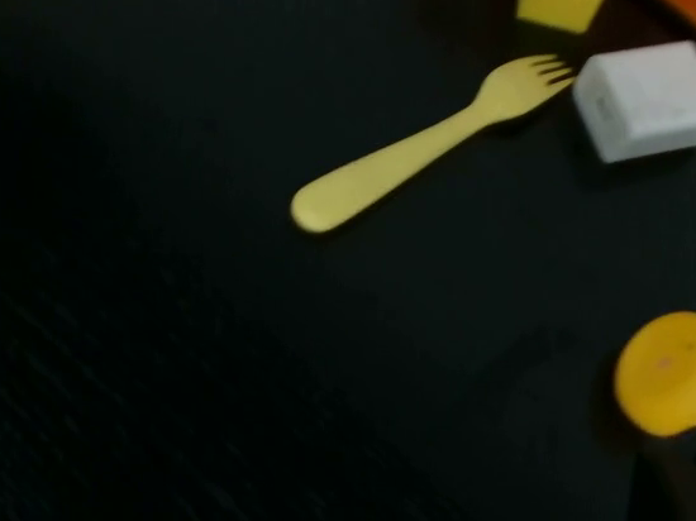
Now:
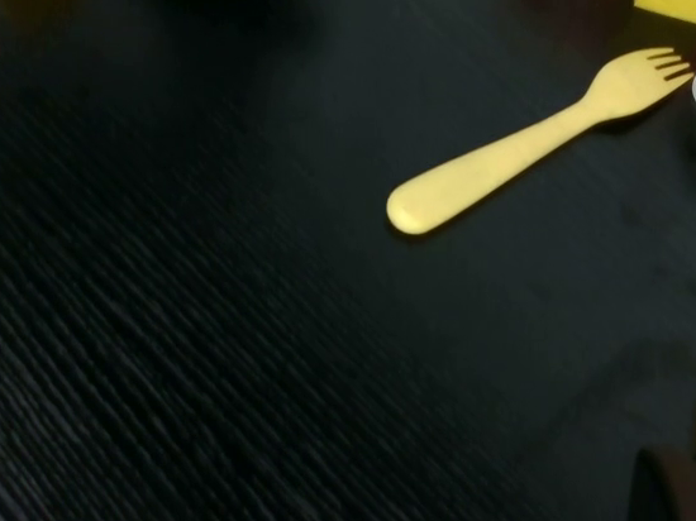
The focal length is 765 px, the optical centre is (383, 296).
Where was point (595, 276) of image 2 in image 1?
[492, 266]
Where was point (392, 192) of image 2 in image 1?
[296, 194]
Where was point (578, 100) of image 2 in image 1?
[469, 105]
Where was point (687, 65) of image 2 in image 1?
[569, 70]
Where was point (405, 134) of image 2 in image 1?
[309, 138]
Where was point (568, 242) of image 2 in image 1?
[466, 235]
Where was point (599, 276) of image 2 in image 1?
[495, 265]
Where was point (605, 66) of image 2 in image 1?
[492, 73]
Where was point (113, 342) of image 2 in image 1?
[22, 346]
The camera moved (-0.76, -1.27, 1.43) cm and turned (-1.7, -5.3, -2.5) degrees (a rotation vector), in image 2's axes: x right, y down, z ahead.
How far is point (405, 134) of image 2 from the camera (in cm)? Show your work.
In image 1: (309, 138)
Lens distortion: small
With the camera's turn undone = (309, 138) rotated by (1.7, 5.3, 2.5) degrees = (387, 113)
Disparity in y = 113 - 134 = -21 px
Pixels from centre = 113 - 296 = -183 px
Depth = (focal length · move down - pixels from centre · move ahead) / disparity = (765 · (-1.27) - (-183) · 1.43) / (-21) = (-971.55 - (-261.69)) / (-21) = -709.86 / (-21) = 33.8 cm
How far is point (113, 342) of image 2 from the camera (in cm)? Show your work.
In image 1: (22, 346)
Lens distortion: small
With the camera's turn undone = (22, 346) rotated by (1.7, 5.3, 2.5) degrees = (104, 308)
Disparity in y = 308 - 342 = -34 px
Pixels from centre = 308 - 296 = 12 px
Depth = (focal length · move down - pixels from centre · move ahead) / disparity = (765 · (-1.27) - 12 · 1.43) / (-34) = (-971.55 - 17.16) / (-34) = -988.71 / (-34) = 29.1 cm
